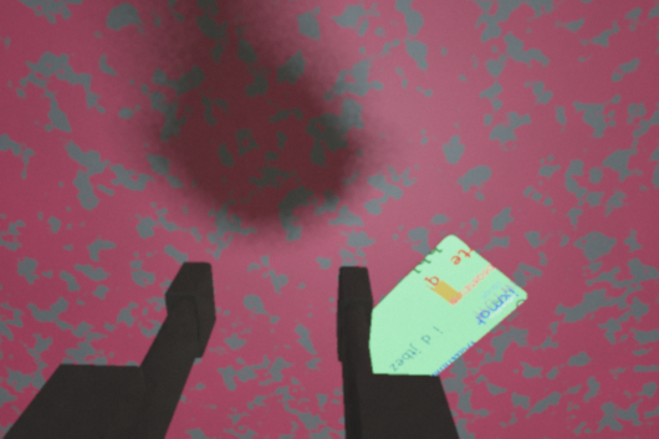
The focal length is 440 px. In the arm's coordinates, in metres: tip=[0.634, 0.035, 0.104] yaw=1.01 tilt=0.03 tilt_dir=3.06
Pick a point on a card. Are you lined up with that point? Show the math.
Card: pixel (439, 310)
Where the gripper would land: (294, 206)
Offset right in the picture ~ 0.073 m
Offset up in the picture ~ -0.053 m
Picture right, in the arm's axes = (cos(yaw), sin(yaw)) = (cos(1.01), sin(1.01)) = (0.532, 0.847)
Picture up, in the arm's axes = (-sin(yaw), cos(yaw)) = (-0.847, 0.532)
Move = offset right * picture right + offset up * picture up = 0.073 * (0.532, 0.847) + (-0.053) * (-0.847, 0.532) = (0.084, 0.034) m
Goal = tip + move = (0.634, 0.035) + (0.084, 0.034) = (0.718, 0.069) m
Distance to move = sqrt(0.084**2 + 0.034**2) = 0.091 m
Lined up (within 0.02 m)? 0.091 >= 0.02, so no
